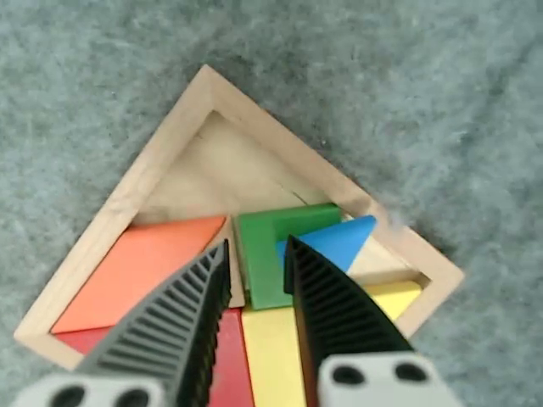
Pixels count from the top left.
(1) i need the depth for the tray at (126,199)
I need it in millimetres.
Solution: 130mm
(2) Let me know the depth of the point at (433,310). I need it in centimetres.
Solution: 15.5cm
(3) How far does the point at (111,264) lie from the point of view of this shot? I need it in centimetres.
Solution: 13.3cm
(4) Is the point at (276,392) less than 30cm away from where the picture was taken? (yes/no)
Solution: yes
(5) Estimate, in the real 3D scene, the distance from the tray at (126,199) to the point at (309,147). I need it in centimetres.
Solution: 6.4cm
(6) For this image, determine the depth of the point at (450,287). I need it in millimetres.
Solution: 143mm
